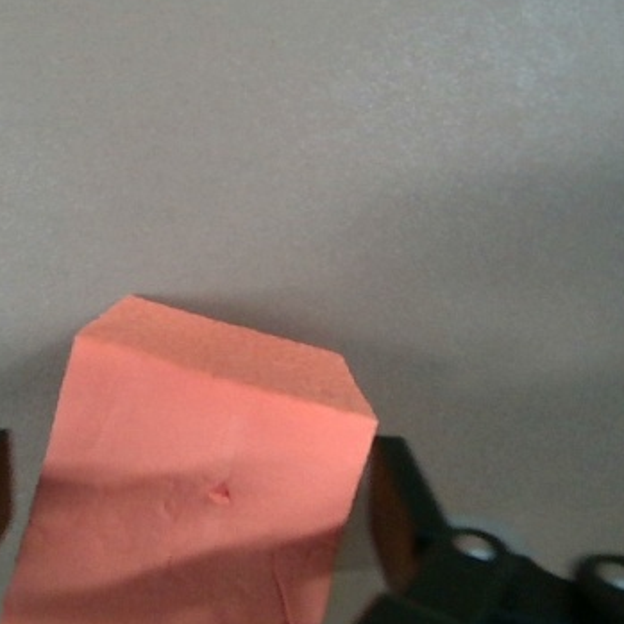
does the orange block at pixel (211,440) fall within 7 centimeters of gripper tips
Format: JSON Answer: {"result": true}
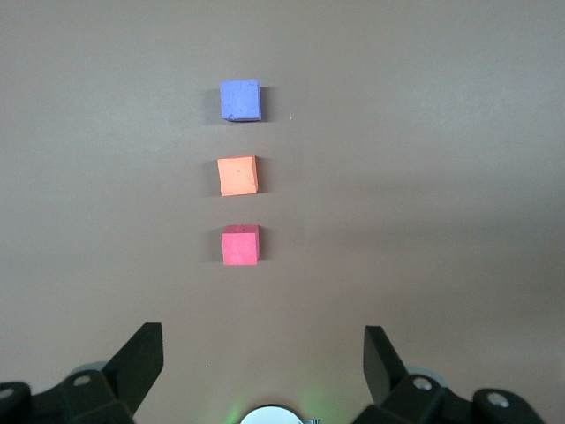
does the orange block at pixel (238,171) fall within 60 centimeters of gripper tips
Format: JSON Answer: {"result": true}
